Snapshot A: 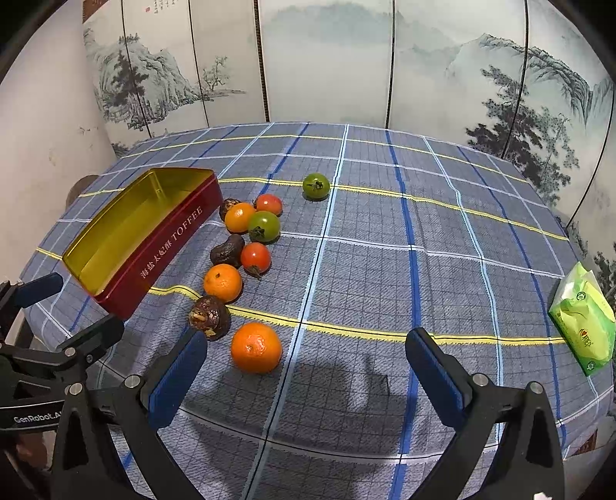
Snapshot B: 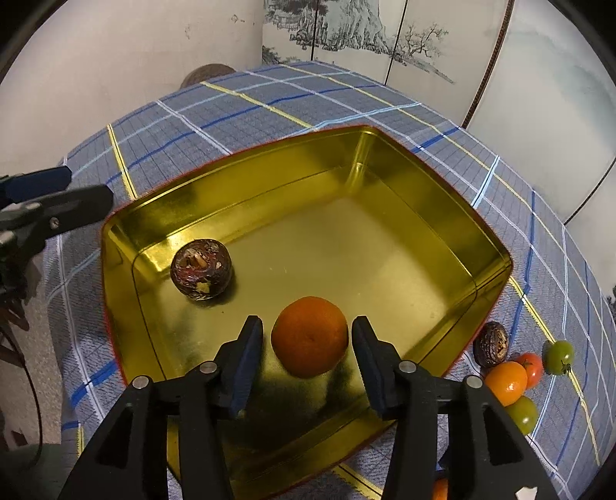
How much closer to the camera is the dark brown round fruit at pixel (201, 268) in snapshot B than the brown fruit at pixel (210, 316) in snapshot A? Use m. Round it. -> 0.06 m.
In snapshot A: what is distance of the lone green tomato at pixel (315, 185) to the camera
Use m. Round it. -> 0.30 m.
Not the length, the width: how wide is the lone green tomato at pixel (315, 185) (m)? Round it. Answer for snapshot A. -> 0.04 m.
